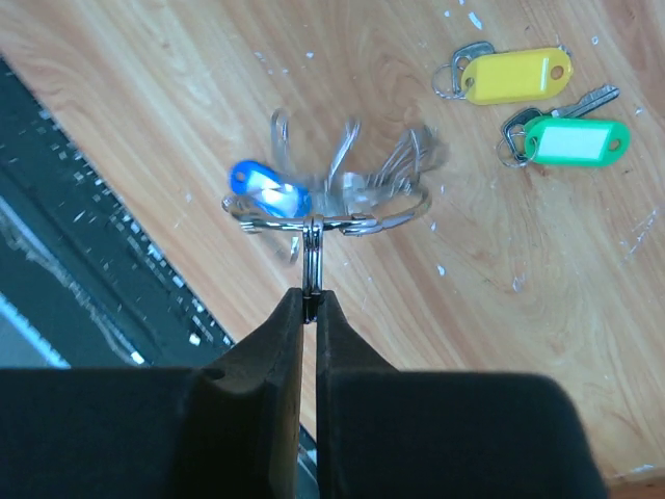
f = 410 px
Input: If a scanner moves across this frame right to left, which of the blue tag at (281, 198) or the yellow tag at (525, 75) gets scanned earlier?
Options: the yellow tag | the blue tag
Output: the yellow tag
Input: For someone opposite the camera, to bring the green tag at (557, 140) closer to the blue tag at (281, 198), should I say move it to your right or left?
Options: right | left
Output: right
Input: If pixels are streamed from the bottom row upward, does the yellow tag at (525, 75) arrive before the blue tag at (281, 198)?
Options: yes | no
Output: no
